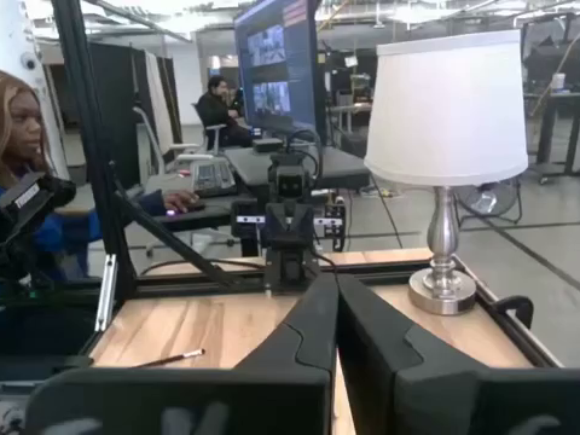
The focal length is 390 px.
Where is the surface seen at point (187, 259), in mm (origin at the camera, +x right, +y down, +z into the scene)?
(-211, 86, 814)

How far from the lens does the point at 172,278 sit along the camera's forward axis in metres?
0.88

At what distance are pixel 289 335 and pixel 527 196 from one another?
4.52 meters

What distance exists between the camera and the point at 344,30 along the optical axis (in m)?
4.24

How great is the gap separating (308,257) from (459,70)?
0.47m

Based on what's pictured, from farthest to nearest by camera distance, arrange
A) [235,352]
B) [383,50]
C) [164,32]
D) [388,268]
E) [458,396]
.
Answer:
[164,32]
[388,268]
[235,352]
[383,50]
[458,396]

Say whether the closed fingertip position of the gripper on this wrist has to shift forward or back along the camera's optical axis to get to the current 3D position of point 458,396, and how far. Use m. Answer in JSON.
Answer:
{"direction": "back", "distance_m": 0.068}

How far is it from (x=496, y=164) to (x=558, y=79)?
4622 mm

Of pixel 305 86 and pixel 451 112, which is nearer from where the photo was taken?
pixel 451 112

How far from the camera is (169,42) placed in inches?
178.81

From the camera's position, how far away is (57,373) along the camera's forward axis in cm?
63.1

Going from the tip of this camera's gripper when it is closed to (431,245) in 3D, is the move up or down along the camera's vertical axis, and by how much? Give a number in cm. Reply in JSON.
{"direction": "down", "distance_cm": 3.5}

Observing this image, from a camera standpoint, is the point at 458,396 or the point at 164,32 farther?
the point at 164,32

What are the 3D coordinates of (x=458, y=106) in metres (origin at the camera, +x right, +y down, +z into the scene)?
(0.238, -0.156, 0.548)

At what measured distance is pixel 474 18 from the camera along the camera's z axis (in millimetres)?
4144

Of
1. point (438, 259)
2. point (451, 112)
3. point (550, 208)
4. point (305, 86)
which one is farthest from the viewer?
point (550, 208)

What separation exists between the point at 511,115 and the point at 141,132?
2972 mm

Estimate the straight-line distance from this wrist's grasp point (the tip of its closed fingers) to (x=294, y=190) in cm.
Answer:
54.4

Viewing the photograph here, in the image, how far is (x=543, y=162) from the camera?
4.35m

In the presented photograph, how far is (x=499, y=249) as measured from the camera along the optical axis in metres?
2.89

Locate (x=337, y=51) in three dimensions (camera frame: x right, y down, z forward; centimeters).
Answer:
(52.4, -182.0, 428.4)

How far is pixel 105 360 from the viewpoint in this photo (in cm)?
65.1

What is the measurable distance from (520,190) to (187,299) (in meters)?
4.11

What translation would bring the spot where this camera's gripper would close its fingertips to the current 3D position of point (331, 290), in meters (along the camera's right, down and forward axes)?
(-0.003, -0.002, -0.017)

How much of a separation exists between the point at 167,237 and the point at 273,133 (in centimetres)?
66.8

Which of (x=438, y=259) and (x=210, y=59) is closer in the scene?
(x=438, y=259)

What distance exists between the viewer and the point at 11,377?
0.63 m
